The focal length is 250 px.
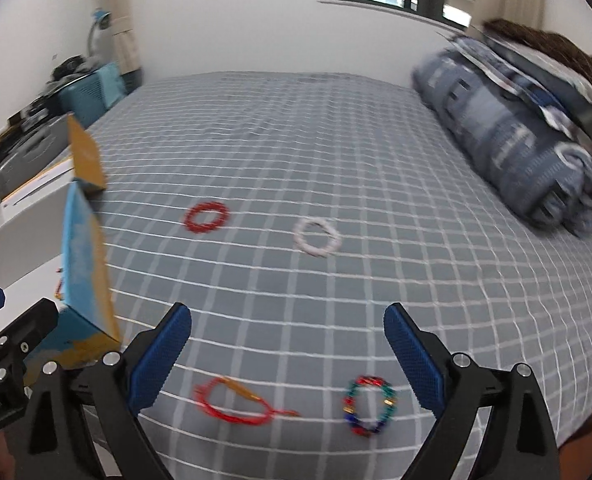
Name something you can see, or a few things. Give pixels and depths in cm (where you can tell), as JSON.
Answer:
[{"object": "red beaded ring", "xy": [206, 216]}, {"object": "white beaded ring", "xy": [316, 238]}, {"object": "multicoloured beaded bracelet", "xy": [370, 405]}, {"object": "folded blue quilt", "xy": [521, 143]}, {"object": "gold charm", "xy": [240, 389], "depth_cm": 22.1}]

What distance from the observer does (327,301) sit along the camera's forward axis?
0.304 m

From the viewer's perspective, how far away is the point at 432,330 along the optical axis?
10.79 inches

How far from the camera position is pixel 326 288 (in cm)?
31.6

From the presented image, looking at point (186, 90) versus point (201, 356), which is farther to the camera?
point (186, 90)

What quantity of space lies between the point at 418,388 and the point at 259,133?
27.20 inches

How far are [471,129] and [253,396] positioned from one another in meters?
0.806

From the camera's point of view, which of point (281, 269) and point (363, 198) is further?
point (363, 198)

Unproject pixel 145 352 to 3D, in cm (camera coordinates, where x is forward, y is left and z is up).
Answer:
(6.9, 5.1, -3.8)

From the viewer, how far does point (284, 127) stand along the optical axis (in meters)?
0.684

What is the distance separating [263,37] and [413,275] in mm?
1162

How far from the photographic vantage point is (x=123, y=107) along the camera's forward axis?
0.844m

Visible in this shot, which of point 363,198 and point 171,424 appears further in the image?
point 363,198

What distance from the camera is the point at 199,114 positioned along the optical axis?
0.763 metres

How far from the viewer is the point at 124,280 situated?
30.4 cm

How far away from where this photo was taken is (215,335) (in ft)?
0.871

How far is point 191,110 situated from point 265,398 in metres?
0.929

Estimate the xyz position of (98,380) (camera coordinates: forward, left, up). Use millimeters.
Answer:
(50, 59, -43)
